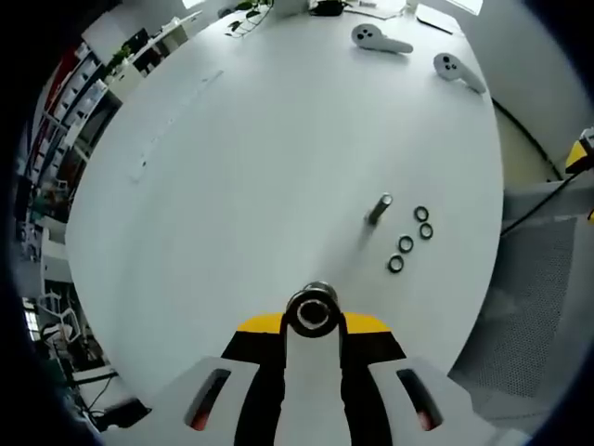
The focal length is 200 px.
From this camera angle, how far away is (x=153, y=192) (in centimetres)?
24.6

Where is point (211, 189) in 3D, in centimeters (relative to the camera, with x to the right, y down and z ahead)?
(-13.0, -5.0, 23.2)

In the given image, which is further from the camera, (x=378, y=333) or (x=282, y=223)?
(x=282, y=223)

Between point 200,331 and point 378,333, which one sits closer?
point 378,333

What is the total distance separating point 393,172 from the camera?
0.696ft

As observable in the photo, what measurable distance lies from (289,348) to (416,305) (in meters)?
0.145

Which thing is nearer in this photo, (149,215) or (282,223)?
(282,223)

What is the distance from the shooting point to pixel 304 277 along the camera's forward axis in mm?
197

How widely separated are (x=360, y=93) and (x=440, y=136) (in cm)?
13.6

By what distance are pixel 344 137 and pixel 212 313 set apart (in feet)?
0.891

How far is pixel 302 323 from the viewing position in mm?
115

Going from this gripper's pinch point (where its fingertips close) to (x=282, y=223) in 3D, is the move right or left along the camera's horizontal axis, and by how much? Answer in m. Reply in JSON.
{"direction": "left", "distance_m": 0.027}

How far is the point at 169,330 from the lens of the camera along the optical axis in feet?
0.646

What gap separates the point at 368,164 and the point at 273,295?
0.182 m

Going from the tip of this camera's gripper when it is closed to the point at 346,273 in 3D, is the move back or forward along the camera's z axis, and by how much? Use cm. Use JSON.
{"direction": "forward", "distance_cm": 7.0}

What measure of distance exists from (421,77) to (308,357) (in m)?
0.483

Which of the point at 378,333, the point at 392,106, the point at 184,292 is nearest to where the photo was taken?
the point at 378,333

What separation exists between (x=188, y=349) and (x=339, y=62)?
0.525 metres

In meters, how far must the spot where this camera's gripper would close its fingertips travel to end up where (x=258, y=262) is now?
0.098

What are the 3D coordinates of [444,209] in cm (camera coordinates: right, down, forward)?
(16.1, -2.1, 19.7)

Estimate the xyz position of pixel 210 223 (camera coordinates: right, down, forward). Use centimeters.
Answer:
(-12.4, -0.4, 22.1)

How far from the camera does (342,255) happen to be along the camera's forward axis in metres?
0.198

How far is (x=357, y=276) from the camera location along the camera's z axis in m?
0.192

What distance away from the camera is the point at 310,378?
0.172 metres

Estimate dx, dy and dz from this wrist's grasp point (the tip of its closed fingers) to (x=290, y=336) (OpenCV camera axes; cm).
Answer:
(-1.9, 6.6, 6.1)

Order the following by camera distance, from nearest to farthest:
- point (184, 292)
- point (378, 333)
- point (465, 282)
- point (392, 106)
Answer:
point (378, 333) → point (465, 282) → point (184, 292) → point (392, 106)

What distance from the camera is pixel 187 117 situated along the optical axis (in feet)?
0.906
